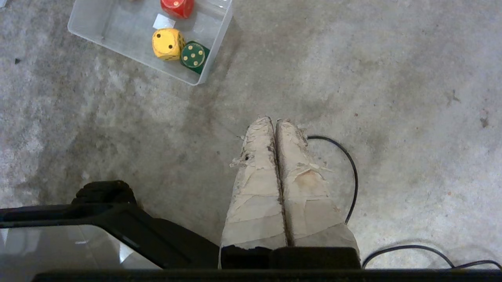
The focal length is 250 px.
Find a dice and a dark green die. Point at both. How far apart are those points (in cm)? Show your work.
Dice: pixel (168, 40), depth ~ 47.9 cm
Dark green die: pixel (194, 52), depth ~ 47.9 cm
Gap in the image plane ~ 5.5 cm
Depth gap = 47.9 - 47.9 = 0.0 cm
Distance = sqrt(gap in the image plane**2 + depth gap**2) = sqrt(5.5**2 + 0.0**2) = 5.5 cm
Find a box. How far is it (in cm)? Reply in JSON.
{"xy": [112, 22], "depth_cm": 53.4}
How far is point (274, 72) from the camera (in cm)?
52.6
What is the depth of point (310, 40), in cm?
51.5
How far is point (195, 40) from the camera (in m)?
0.53
